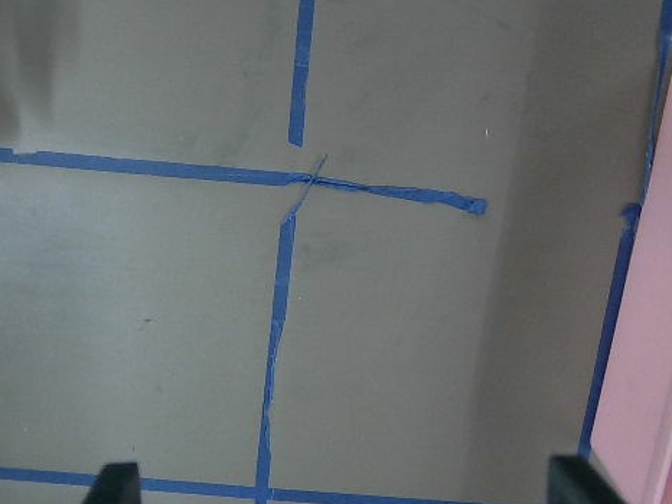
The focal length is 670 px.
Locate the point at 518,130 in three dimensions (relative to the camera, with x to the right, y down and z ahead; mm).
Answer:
(122, -82, 459)

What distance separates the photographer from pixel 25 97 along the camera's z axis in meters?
0.43

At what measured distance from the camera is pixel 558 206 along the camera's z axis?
0.47m

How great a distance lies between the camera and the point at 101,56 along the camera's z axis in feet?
1.40

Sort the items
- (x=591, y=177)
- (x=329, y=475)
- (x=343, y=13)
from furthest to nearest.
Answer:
(x=329, y=475) > (x=591, y=177) > (x=343, y=13)

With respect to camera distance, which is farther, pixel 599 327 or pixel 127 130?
pixel 599 327

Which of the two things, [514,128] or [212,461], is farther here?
[212,461]

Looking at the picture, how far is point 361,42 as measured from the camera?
1.435 ft

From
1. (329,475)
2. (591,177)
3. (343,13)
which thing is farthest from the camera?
(329,475)

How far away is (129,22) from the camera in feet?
1.39

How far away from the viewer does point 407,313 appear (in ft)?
1.58

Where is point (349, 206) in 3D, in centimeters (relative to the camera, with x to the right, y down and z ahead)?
(0.9, -3.1, 46.1)

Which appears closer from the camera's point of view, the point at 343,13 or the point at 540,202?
the point at 343,13

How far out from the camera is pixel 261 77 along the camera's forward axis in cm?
43.7

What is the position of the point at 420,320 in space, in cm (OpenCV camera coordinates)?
(6.0, 4.9, 48.3)

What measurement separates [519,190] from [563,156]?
3.7 cm

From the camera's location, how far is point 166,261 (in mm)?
459

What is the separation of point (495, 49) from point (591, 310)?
0.20 metres

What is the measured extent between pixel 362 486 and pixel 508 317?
6.54 inches

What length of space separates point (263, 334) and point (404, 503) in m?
0.17

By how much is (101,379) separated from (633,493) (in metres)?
0.36

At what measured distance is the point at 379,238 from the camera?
1.534 ft

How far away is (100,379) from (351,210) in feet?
0.71
